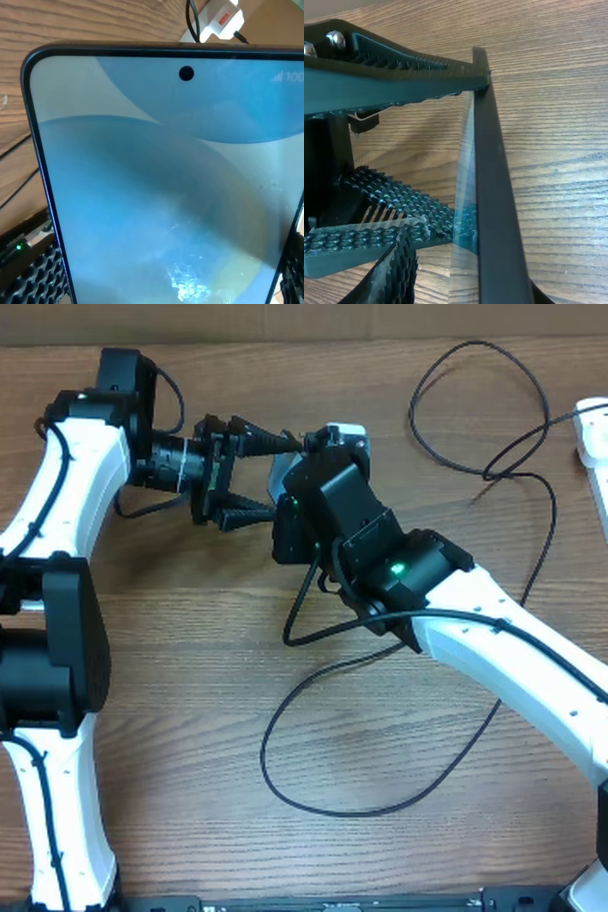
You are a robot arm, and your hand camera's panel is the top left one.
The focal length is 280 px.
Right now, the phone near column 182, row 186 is 32 millimetres from the gripper tips.
